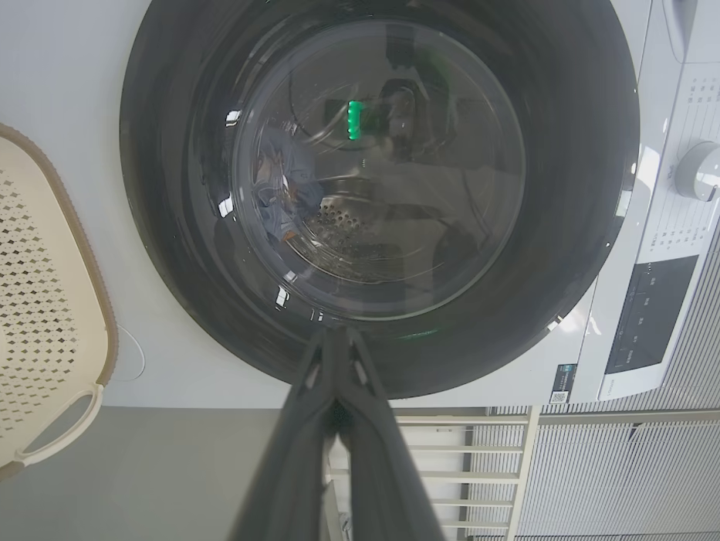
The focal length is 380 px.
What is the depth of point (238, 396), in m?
0.502
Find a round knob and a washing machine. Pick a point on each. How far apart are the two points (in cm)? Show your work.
Round knob: pixel (708, 168), depth ≈ 35.0 cm
Washing machine: pixel (379, 167), depth ≈ 38.1 cm
Gap in the image plane ≈ 31.8 cm
Depth gap = 38.1 − 35.0 = 3.1 cm
Total distance = √(gap in the image plane² + depth gap²) = √(31.8² + 3.1²) = 32.0 cm
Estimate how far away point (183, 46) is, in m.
0.300
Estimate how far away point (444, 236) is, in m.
0.390
